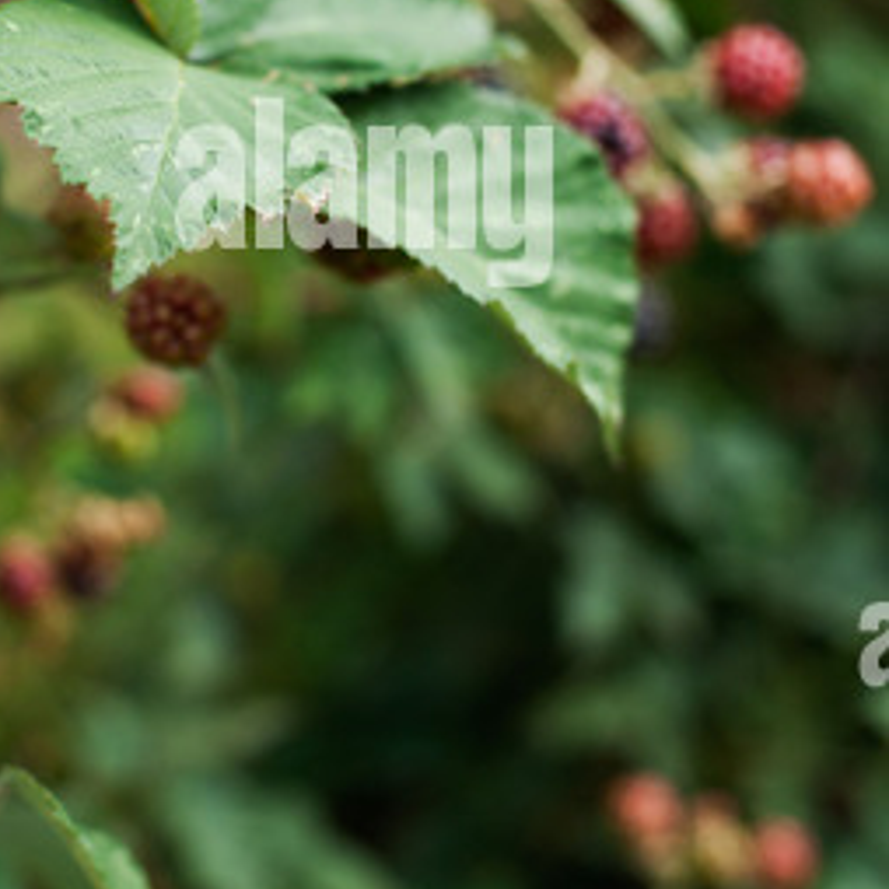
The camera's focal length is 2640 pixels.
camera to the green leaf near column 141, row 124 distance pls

354 millimetres

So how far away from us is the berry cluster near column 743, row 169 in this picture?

477 millimetres

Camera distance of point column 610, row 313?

397 millimetres

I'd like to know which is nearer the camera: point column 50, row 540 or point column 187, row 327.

point column 187, row 327

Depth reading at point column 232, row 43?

394 millimetres

